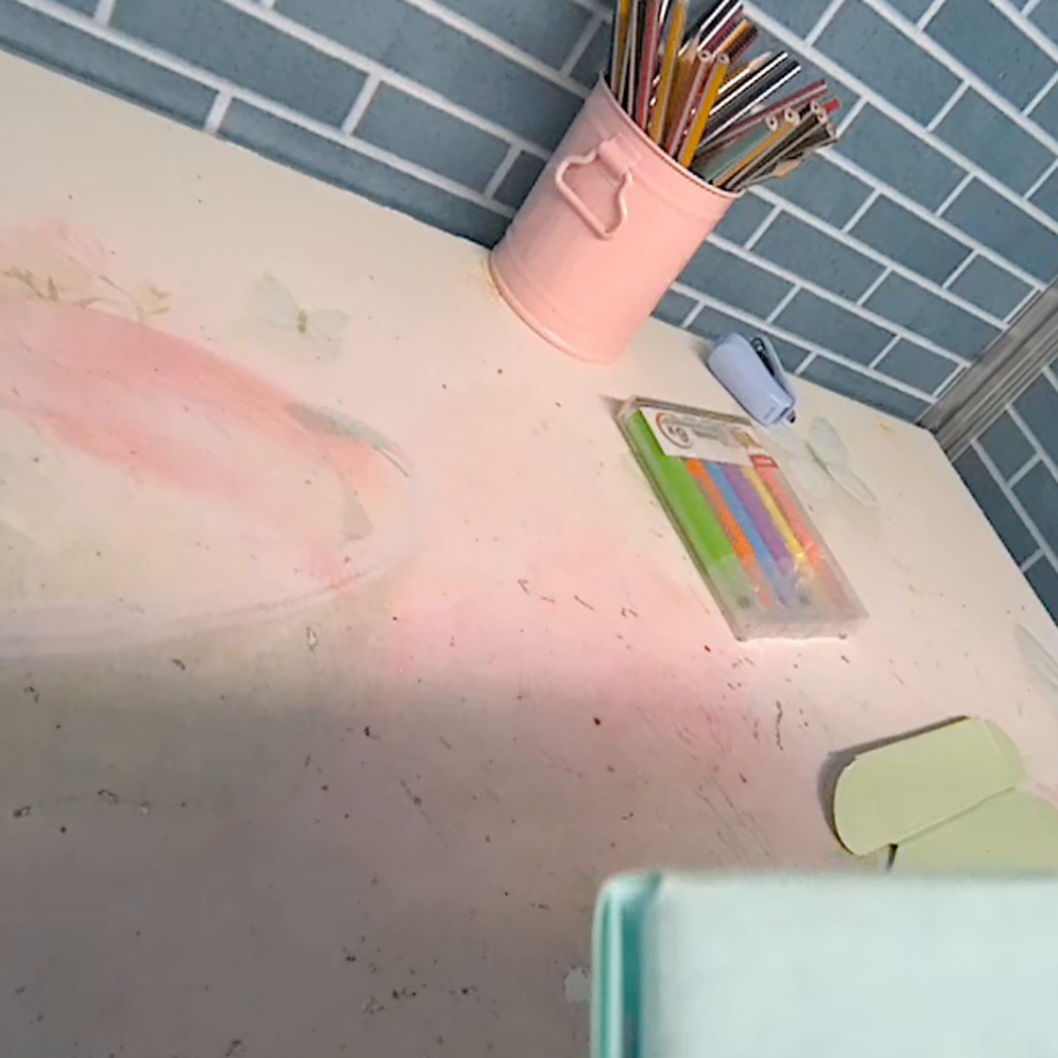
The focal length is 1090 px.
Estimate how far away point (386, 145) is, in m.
0.611
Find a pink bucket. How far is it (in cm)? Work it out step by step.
Pixel: (621, 214)
Edge pixels: (530, 326), (660, 150)
Size in pixels = sqrt((660 - 530)^2 + (326 - 150)^2) = 219 px
Real size: about 11.5 cm
Depth = focal length * real size / size in pixels = 1090 * 11.5 / 219 = 57.2 cm
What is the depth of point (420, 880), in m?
0.337
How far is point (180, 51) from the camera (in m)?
0.538
